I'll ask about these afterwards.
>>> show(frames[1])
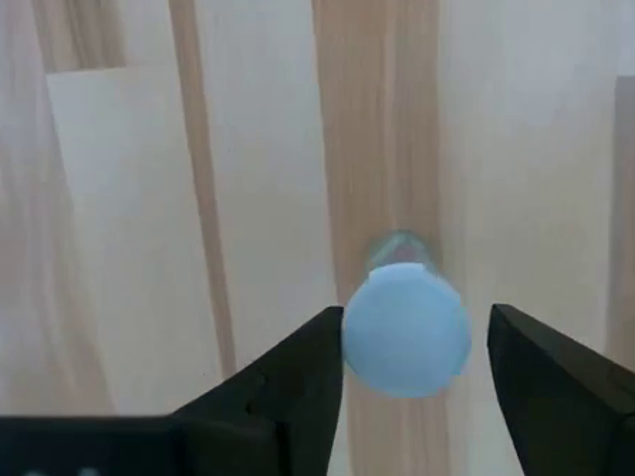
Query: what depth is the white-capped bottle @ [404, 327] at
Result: roughly 8.5cm
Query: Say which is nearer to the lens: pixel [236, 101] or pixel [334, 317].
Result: pixel [334, 317]
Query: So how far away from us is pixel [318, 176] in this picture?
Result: roughly 14.7cm
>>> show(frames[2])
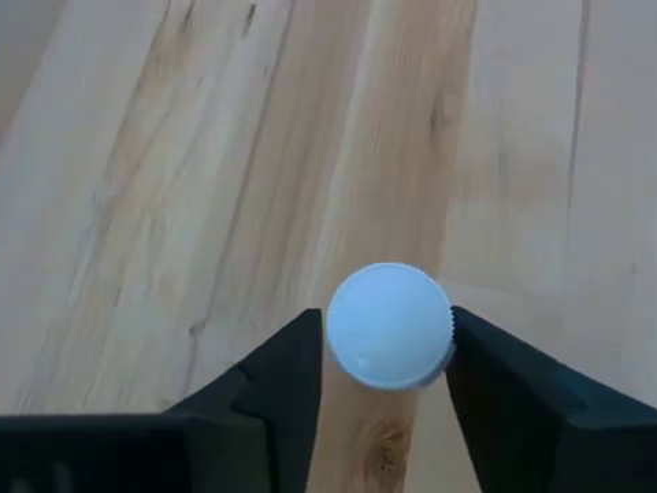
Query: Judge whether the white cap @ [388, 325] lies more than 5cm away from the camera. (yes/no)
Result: yes
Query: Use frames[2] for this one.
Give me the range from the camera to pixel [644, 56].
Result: roughly 18.3cm
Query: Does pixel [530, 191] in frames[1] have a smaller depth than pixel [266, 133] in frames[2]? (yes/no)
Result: yes
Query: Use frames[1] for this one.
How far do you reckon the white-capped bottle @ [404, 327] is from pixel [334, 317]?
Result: roughly 1.6cm
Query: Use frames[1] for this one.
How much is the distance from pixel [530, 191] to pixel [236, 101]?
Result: roughly 9.5cm
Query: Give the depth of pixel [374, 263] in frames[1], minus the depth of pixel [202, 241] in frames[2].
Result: -2.5cm
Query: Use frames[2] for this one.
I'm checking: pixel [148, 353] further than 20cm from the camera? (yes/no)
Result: no
